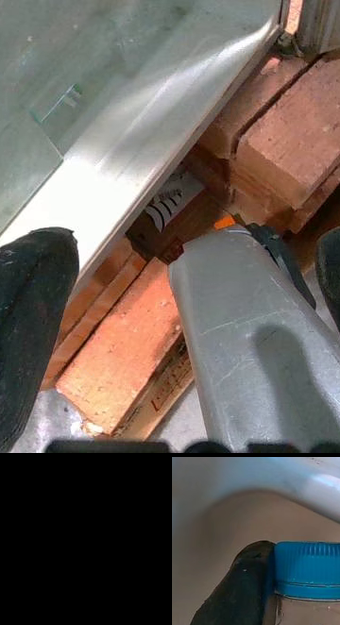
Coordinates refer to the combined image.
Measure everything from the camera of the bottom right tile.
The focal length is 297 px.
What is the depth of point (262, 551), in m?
0.085
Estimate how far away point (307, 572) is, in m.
0.085
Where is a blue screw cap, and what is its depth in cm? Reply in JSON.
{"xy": [321, 572], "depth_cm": 8.5}
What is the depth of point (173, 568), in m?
0.085
